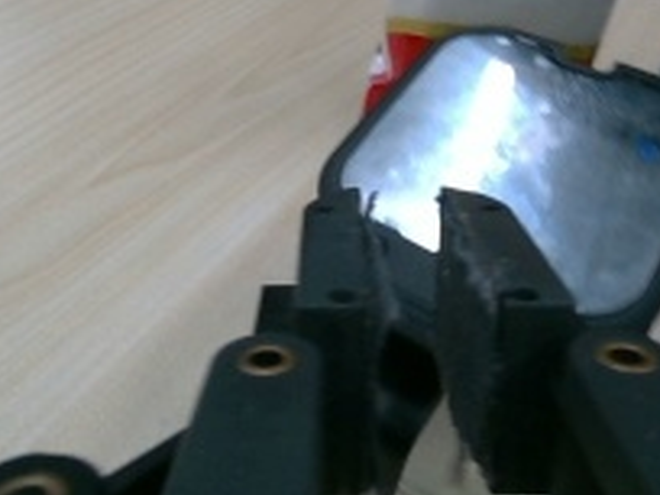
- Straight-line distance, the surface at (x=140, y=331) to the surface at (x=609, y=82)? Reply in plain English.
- My estimate is 16.1 cm.
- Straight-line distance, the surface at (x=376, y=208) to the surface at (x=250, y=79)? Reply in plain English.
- My estimate is 23.7 cm.
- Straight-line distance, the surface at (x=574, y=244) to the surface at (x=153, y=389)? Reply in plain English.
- My estimate is 14.1 cm.
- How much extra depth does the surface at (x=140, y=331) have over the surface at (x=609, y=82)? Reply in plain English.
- About 7.6 cm.
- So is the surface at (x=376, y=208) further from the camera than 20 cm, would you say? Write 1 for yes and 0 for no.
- 0
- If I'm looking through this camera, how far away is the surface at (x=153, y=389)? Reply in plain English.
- I'd estimate 21.8 cm.
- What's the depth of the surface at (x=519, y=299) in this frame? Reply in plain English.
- Close to 7.8 cm.
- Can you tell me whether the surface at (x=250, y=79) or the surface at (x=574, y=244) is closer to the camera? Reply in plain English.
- It's the surface at (x=574, y=244).
